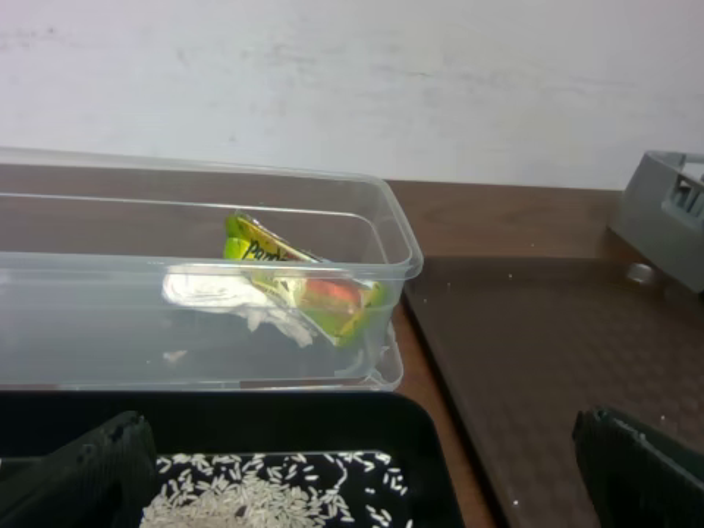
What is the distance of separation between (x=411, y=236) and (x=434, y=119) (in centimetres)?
35.8

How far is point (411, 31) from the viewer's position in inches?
21.43

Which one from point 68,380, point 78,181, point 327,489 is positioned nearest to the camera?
point 327,489

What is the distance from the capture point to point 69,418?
24.3 centimetres

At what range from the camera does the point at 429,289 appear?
427mm

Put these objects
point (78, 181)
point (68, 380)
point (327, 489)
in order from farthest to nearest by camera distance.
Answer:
point (78, 181) > point (68, 380) > point (327, 489)

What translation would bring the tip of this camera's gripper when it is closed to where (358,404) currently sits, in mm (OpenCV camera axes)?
(3, 44, 168)

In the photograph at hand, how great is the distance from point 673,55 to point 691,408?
0.52m

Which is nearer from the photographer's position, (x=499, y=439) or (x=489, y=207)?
(x=499, y=439)

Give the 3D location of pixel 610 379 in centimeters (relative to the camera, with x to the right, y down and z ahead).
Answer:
(19.7, 8.8, 35.7)

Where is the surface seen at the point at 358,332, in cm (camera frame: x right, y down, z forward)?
(0.4, 4.3, 30.1)

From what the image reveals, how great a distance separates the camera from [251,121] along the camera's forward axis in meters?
0.56

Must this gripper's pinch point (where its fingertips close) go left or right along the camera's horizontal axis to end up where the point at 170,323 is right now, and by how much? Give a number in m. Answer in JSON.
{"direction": "left", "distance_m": 0.103}

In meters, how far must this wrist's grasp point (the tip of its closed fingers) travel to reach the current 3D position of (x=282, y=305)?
0.19

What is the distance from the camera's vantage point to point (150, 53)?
503 mm

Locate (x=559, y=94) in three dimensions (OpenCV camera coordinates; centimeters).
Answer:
(27.5, -22.4, 62.3)

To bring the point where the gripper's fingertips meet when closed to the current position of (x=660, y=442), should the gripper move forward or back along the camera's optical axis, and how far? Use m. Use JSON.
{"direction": "back", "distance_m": 0.021}

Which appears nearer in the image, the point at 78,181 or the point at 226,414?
the point at 226,414

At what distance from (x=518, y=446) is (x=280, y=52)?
1.503 feet

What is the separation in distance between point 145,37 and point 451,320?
421 mm

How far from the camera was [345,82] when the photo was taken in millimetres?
559

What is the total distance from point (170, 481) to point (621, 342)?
1.177 feet

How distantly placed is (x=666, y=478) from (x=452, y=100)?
588 millimetres

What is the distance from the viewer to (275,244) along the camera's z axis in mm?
343

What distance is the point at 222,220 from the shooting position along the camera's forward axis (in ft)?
1.19

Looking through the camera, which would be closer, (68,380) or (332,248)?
(68,380)

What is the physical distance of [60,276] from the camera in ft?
0.78
